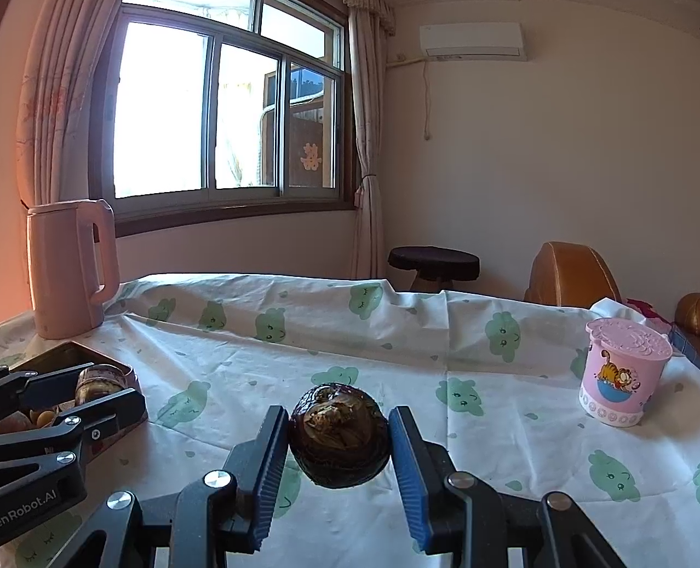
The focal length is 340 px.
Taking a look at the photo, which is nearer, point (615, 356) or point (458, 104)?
point (615, 356)

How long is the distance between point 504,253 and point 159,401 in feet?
7.738

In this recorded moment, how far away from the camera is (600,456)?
196 millimetres

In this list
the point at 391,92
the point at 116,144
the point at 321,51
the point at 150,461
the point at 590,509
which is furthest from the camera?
the point at 391,92

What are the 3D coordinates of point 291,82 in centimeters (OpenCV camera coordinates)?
(-33.5, -123.9, 175.7)

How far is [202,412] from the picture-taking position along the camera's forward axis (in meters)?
0.256

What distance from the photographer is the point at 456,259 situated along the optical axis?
197.9cm

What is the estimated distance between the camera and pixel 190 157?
1.374 metres

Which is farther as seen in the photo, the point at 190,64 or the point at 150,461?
the point at 190,64

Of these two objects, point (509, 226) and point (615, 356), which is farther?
point (509, 226)

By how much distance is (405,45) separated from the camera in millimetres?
2199

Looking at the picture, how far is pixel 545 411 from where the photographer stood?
0.265m

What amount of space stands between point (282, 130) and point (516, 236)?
166.9cm

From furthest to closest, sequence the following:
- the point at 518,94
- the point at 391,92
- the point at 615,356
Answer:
the point at 391,92 > the point at 518,94 > the point at 615,356

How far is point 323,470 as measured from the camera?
101mm

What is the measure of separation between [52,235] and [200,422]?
0.394 meters

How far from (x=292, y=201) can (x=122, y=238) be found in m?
1.045

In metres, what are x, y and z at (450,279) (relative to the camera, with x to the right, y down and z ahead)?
(0.629, -0.039, 2.048)

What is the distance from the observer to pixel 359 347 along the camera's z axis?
1.241ft

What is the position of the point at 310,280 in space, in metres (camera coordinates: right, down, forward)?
(-0.054, -0.004, 0.457)

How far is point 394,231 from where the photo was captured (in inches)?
102.17

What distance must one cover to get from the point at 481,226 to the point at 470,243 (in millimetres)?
150

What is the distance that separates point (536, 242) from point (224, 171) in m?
2.004
